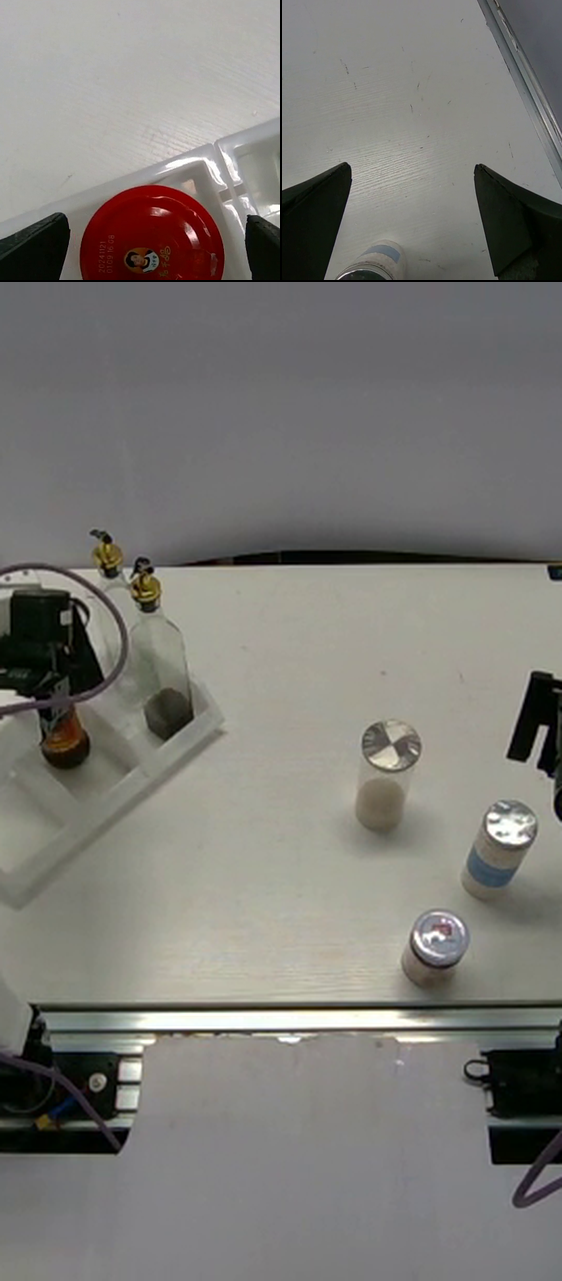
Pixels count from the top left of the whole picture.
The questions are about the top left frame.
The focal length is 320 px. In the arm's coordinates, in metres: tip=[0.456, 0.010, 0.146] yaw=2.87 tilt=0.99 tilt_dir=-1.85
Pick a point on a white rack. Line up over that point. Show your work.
White rack: at (234, 170)
Spot straight below the gripper: (155, 221)
Error right in the image: about 0.048 m
Error up in the image: about 0.032 m
Image right, in the arm's axes = (cos(yaw), sin(yaw)) = (cos(2.87), sin(2.87)) = (-0.963, 0.268)
Image up, in the arm's axes = (-sin(yaw), cos(yaw)) = (-0.268, -0.963)
Move = error right * image right + error up * image up = 0.048 * (-0.963, 0.268) + 0.032 * (-0.268, -0.963) = (-0.055, -0.018) m
New position = tip + move = (0.456, 0.010) + (-0.055, -0.018) = (0.401, -0.008) m
Distance to move = sqrt((-0.055)^2 + (-0.018)^2) = 0.058 m
Lined up to begin with (within 0.02 m)? 0.058 >= 0.02, so no
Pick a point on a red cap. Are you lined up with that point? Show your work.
Red cap: at (153, 256)
Spot straight below the gripper: (155, 221)
Error right in the image: about -0.001 m
Error up in the image: about -0.015 m
Image right, in the arm's axes = (cos(yaw), sin(yaw)) = (cos(2.87), sin(2.87)) = (-0.963, 0.268)
Image up, in the arm's axes = (-sin(yaw), cos(yaw)) = (-0.268, -0.963)
Move = error right * image right + error up * image up = -0.001 * (-0.963, 0.268) + (-0.015) * (-0.268, -0.963) = (0.005, 0.014) m
New position = tip + move = (0.456, 0.010) + (0.005, 0.014) = (0.461, 0.024) m
Distance to move = sqrt(0.005^2 + 0.014^2) = 0.015 m
Lined up (within 0.02 m)? 0.015 < 0.02, so yes
